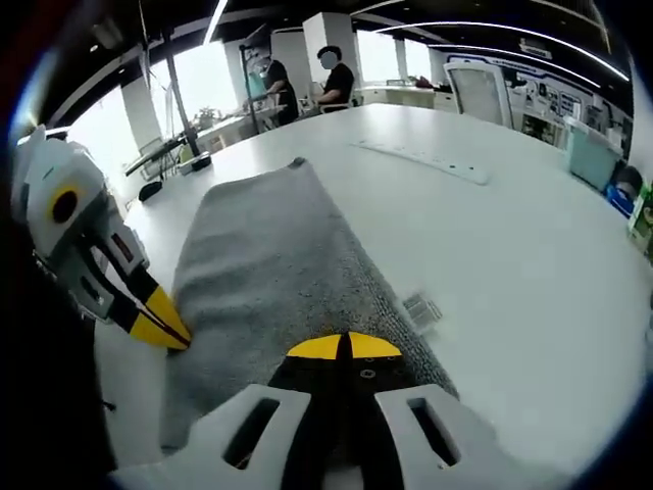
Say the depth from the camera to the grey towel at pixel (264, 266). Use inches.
approximately 6.9 in

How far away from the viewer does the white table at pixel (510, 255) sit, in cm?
approximately 15.1 cm

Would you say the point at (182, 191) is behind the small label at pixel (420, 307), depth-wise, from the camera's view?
yes

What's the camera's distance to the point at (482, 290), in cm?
approximately 13.4 cm

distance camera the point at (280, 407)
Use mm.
approximately 50 mm

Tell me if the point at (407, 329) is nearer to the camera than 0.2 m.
yes

